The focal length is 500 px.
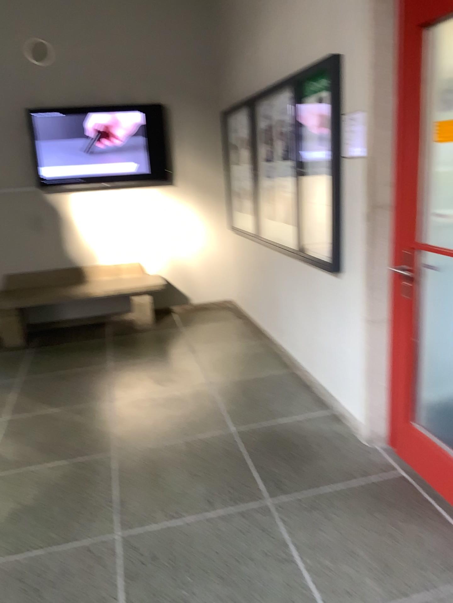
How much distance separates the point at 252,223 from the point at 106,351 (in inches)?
67.0

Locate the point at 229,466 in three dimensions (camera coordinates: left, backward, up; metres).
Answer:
(-0.01, -2.61, -0.86)

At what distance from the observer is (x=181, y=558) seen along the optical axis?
202cm

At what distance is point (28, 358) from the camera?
173 inches

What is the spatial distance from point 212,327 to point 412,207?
114 inches

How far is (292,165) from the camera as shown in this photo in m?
3.30

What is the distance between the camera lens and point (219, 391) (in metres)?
3.51

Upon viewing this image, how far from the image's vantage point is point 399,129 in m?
2.21

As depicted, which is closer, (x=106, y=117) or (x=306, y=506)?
(x=306, y=506)

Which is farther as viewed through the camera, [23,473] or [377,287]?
[23,473]

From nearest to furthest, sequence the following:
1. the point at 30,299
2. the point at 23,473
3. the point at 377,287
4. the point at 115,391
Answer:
the point at 377,287 < the point at 23,473 < the point at 115,391 < the point at 30,299

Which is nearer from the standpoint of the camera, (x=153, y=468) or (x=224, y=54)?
(x=153, y=468)

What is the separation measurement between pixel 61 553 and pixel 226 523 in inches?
27.5

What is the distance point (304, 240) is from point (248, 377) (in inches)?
43.5

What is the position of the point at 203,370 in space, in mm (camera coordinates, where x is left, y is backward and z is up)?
(189, -3891, -542)

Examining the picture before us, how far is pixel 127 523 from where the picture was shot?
224 centimetres

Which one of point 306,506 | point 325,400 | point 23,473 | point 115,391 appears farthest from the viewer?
point 115,391

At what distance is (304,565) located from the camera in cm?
195

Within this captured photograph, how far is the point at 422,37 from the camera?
2.10m

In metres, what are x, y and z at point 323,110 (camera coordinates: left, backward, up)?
(-0.53, -2.80, 1.05)

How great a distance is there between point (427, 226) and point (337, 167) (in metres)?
0.74

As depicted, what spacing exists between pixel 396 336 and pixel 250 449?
3.28 ft

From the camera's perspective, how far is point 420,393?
2379 millimetres
